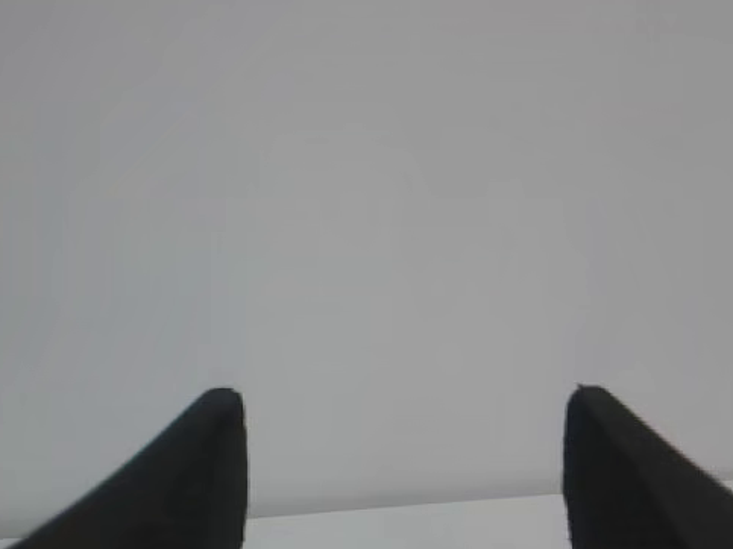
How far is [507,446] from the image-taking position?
720 millimetres

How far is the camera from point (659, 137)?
606 millimetres

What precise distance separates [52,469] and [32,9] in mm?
366

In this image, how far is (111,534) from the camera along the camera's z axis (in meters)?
0.080

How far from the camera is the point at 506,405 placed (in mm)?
698

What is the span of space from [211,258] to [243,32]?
0.174 meters

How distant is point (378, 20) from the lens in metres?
0.537

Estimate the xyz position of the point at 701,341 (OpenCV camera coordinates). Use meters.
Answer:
(0.315, 0.063, 0.699)

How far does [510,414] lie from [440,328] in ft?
0.404

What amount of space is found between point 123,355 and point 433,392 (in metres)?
0.266

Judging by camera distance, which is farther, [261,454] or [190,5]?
[261,454]

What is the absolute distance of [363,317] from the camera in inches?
24.91

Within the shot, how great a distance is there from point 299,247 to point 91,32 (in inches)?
8.41

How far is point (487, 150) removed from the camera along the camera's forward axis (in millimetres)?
589

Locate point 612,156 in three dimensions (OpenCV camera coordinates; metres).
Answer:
(0.202, -0.097, 0.606)

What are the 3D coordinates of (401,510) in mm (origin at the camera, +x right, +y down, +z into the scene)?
(33, 218, 702)

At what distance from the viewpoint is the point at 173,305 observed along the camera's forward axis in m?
0.601

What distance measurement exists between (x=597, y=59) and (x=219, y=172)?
0.997 ft

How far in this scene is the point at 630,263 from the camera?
65.0 centimetres
